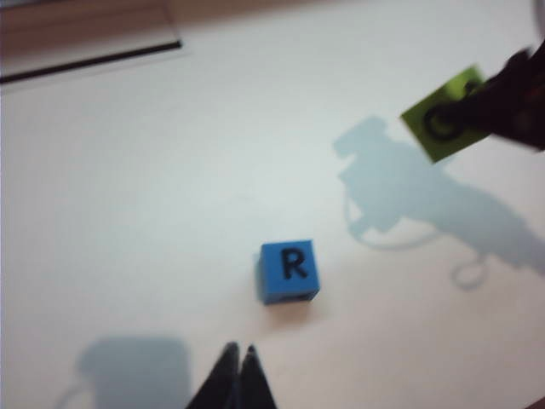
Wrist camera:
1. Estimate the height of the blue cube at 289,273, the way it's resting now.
48 mm.
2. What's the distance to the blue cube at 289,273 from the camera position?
366 mm.
